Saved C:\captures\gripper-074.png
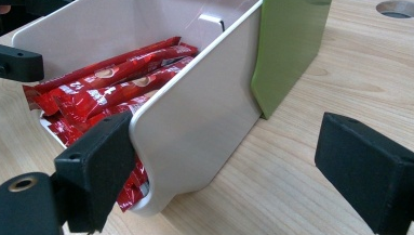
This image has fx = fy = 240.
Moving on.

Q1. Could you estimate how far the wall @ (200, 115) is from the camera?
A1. ~119 millimetres.

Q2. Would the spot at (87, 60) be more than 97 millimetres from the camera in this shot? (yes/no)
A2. Yes.

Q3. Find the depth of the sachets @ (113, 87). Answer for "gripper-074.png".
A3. ~176 millimetres.

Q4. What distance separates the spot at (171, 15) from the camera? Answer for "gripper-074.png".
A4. ~223 millimetres.

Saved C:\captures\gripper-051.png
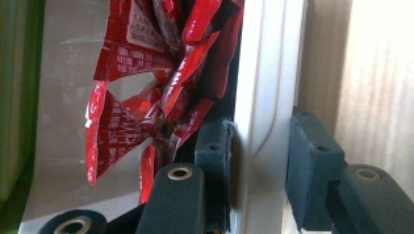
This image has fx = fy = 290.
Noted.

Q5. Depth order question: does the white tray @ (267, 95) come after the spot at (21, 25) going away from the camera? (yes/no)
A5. No.

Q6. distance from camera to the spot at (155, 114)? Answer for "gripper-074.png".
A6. ~88 millimetres.

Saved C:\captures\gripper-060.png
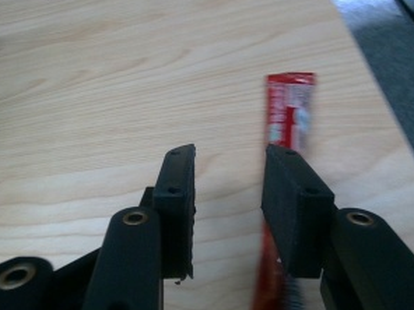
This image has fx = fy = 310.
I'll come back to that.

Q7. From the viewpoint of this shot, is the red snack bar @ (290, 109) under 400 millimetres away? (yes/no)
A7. Yes.

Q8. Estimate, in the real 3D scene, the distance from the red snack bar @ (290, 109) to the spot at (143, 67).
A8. ~112 millimetres.

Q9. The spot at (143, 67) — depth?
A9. ~220 millimetres.

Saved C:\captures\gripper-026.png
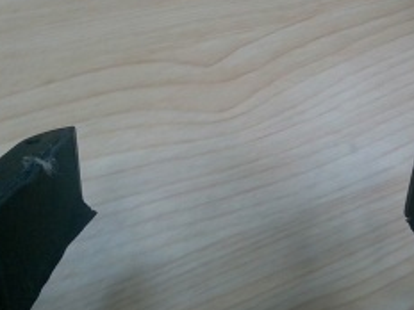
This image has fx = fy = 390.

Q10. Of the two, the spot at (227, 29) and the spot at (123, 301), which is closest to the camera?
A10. The spot at (123, 301).

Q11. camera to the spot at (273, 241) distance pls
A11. ~125 millimetres.

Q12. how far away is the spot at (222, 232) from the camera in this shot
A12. ~127 millimetres.

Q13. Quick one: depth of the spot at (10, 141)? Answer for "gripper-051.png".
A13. ~125 millimetres.

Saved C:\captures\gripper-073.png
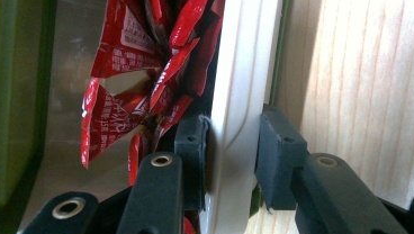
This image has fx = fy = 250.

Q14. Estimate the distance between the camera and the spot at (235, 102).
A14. ~74 millimetres.

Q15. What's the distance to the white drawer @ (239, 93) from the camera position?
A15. ~74 millimetres.

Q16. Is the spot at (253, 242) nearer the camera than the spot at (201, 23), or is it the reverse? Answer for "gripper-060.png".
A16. The spot at (253, 242).

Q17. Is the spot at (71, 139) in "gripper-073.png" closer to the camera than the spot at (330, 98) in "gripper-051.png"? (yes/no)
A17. No.

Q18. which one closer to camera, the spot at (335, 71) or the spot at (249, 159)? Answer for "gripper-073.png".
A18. The spot at (249, 159).

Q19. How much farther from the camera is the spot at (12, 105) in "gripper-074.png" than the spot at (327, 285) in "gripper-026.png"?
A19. 169 millimetres.

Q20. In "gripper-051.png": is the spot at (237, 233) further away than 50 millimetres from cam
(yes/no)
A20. Yes.

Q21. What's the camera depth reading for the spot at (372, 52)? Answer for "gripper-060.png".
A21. ~1028 millimetres.

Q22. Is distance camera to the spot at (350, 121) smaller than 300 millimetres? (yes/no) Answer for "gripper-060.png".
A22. Yes.

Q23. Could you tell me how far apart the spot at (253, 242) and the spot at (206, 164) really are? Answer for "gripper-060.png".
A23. ~48 millimetres.

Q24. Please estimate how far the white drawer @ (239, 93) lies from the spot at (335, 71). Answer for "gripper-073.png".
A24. ~65 millimetres.

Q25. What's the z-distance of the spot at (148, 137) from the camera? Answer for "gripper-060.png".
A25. ~180 millimetres.

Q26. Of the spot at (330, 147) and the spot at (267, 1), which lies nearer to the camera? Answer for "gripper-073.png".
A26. The spot at (267, 1).

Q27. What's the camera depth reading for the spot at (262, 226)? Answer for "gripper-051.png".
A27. ~78 millimetres.

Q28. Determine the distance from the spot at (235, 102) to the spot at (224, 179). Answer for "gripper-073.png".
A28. ~24 millimetres.

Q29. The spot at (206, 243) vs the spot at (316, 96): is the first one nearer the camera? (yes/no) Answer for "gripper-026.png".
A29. Yes.

